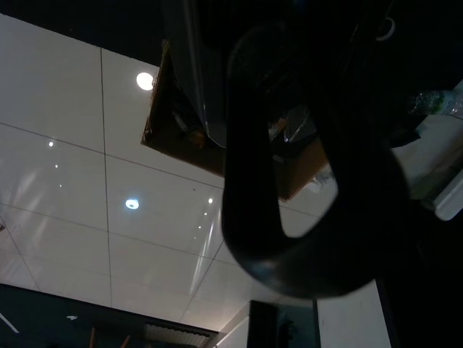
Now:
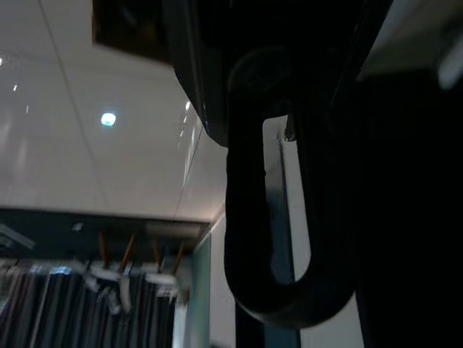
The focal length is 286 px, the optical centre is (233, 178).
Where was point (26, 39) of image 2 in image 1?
[79, 130]
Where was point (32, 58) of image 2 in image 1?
[80, 146]
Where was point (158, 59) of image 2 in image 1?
[201, 163]
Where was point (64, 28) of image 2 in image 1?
[117, 124]
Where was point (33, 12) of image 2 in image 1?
[93, 109]
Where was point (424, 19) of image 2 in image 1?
out of view
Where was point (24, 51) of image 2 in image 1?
[74, 140]
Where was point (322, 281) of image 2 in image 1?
on the gripper
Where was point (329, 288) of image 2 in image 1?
on the gripper
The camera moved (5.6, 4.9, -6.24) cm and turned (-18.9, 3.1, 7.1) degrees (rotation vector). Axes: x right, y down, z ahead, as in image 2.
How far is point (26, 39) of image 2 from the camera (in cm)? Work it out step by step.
Match in image 1: (79, 130)
Lens distortion: small
Without the rotation = (79, 130) rotated by (18.9, -3.1, -7.1) degrees = (28, 45)
Disparity in y = 45 - 39 = 6 px, too small to triangulate
Depth: about 83.7 cm
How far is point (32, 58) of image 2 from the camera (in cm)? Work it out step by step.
Match in image 1: (80, 146)
Lens distortion: small
Without the rotation = (80, 146) rotated by (18.9, -3.1, -7.1) degrees = (35, 64)
Disparity in y = 64 - 58 = 6 px, too small to triangulate
Depth: about 88.5 cm
